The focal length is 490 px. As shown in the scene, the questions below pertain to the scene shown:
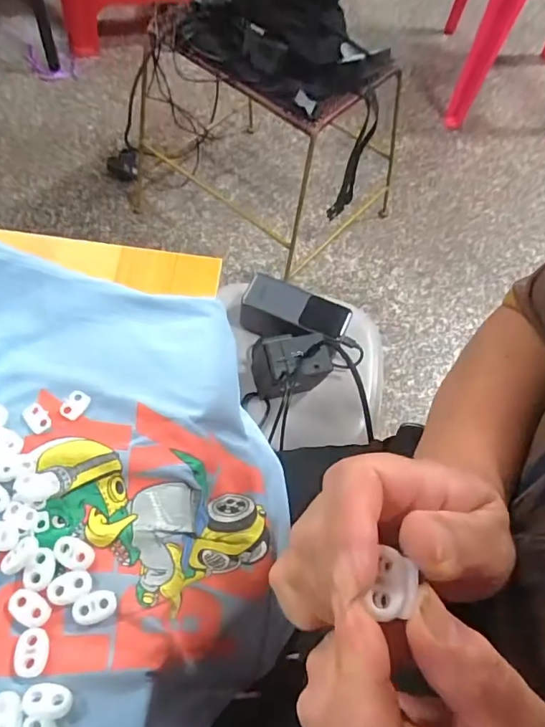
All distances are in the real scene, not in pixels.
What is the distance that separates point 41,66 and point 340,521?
64.53 inches

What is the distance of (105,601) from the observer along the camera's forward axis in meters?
0.23

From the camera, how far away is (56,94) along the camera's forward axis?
1339mm

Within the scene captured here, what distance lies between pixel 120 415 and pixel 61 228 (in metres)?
0.96

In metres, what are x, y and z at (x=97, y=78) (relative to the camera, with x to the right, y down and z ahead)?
(-0.474, -0.736, 1.393)

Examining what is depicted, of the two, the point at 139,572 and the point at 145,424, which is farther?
the point at 145,424

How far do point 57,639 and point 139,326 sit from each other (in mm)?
194

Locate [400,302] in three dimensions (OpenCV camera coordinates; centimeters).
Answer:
(26.9, -11.6, 107.7)

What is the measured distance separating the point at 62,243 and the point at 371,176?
3.522 feet

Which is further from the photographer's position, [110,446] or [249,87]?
[249,87]

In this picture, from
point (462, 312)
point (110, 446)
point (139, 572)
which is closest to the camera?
point (139, 572)

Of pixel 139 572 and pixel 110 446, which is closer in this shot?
pixel 139 572

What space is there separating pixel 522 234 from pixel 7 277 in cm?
120.5

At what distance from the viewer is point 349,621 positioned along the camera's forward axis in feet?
0.43

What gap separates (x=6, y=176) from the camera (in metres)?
1.18

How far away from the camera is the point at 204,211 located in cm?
114.4

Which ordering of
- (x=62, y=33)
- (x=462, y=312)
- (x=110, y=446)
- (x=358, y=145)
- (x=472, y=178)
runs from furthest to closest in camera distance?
(x=62, y=33), (x=472, y=178), (x=462, y=312), (x=358, y=145), (x=110, y=446)

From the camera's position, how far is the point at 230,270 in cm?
107.7

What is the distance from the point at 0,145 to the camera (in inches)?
47.86

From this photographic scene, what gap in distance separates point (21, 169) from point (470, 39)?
134.2 cm

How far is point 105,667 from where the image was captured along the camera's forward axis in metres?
0.22

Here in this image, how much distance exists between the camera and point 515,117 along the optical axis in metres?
1.48

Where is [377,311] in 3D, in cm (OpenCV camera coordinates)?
(21.6, -9.5, 105.2)
